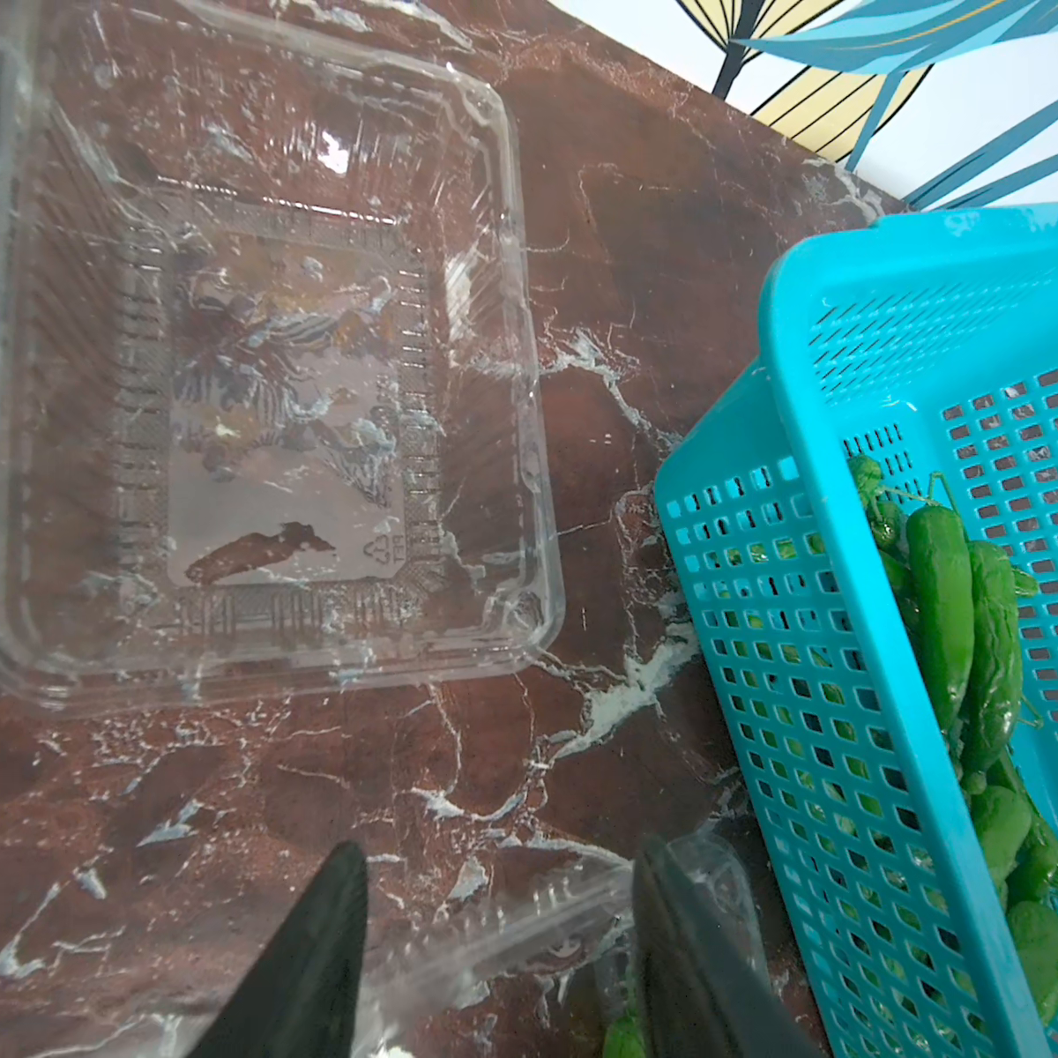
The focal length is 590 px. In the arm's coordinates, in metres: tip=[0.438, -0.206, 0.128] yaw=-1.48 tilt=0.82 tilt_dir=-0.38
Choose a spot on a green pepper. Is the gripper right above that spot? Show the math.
Green pepper: pixel (942, 578)
Going straight down, the gripper lands at: (351, 773)
Offset right in the picture ≈ 0.238 m
Offset up in the picture ≈ 0.065 m
Picture right, in the arm's axes = (cos(yaw), sin(yaw)) = (cos(-1.48), sin(-1.48)) = (0.091, -0.996)
Picture up, in the arm's axes = (-sin(yaw), cos(yaw)) = (0.996, 0.091)
Move = offset right * picture right + offset up * picture up = 0.238 * (0.091, -0.996) + 0.065 * (0.996, 0.091) = (0.086, -0.231) m
Goal = tip + move = (0.438, -0.206) + (0.086, -0.231) = (0.524, -0.437) m
Length of the move = sqrt(0.086^2 + (-0.231)^2) = 0.246 m
Lined up (within 0.02 m)? 0.246 >= 0.02, so no
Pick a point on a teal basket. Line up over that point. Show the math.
Teal basket: pixel (988, 346)
Going straight down, the gripper lands at: (351, 773)
Offset right in the picture ≈ 0.301 m
Offset up in the picture ≈ 0.179 m
Picture right, in the arm's axes = (cos(yaw), sin(yaw)) = (cos(-1.48), sin(-1.48)) = (0.091, -0.996)
Picture up, in the arm's axes = (-sin(yaw), cos(yaw)) = (0.996, 0.091)
Move = offset right * picture right + offset up * picture up = 0.301 * (0.091, -0.996) + 0.179 * (0.996, 0.091) = (0.206, -0.284) m
Goal = tip + move = (0.438, -0.206) + (0.206, -0.284) = (0.644, -0.490) m
Length of the move = sqrt(0.206^2 + (-0.284)^2) = 0.351 m
Lined up to begin with (within 0.02 m)? 0.351 >= 0.02, so no
